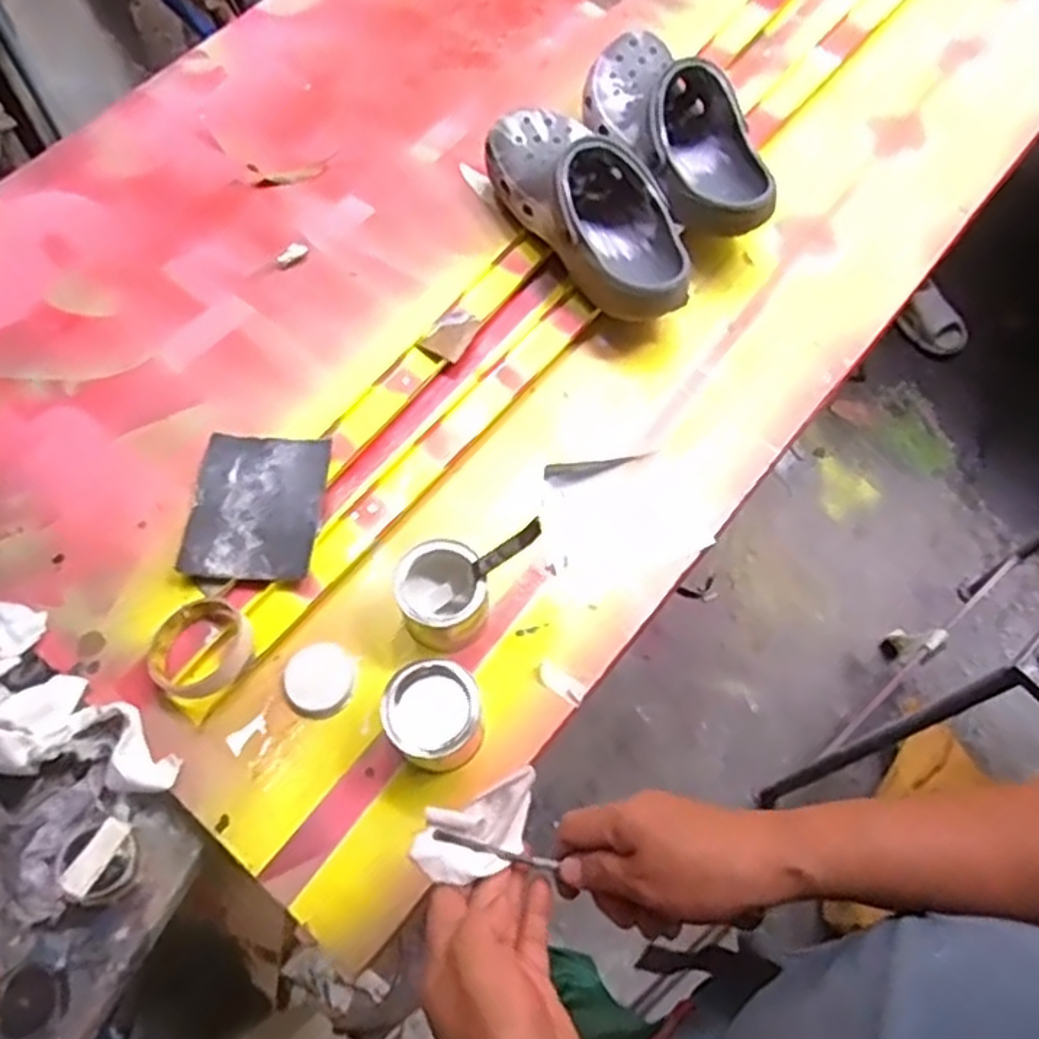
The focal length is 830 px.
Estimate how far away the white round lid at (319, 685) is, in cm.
68.7
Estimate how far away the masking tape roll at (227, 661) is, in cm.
68.7
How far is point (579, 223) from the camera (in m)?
0.785
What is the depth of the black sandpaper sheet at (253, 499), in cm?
74.8
